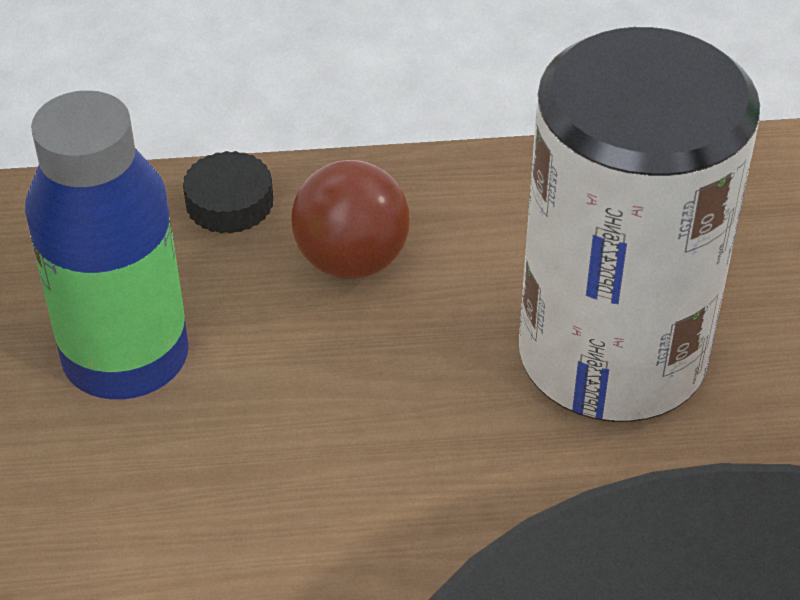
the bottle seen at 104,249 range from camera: 20.2in.
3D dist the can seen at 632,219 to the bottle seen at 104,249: 6.4in.
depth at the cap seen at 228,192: 24.4in.
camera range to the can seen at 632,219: 19.1in.
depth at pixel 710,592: 19.7in.
